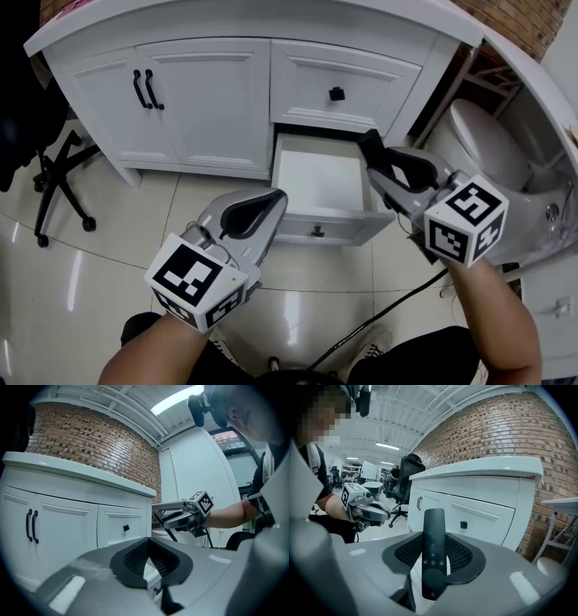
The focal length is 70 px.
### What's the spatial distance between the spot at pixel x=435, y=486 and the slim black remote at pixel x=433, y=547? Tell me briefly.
~39 cm

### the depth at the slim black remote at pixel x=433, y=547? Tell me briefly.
9 cm from the camera.

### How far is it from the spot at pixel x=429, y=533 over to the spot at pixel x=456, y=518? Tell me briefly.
~22 cm

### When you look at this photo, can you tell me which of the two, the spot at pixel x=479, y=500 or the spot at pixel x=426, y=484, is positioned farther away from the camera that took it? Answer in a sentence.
That's the spot at pixel x=426, y=484.

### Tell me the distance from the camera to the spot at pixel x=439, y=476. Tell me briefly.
Looks like 40 cm.

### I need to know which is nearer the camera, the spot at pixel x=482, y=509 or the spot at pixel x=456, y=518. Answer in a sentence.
The spot at pixel x=482, y=509 is nearer the lens.

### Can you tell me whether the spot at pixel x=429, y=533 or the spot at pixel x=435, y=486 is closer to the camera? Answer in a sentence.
The nearer one is the spot at pixel x=429, y=533.

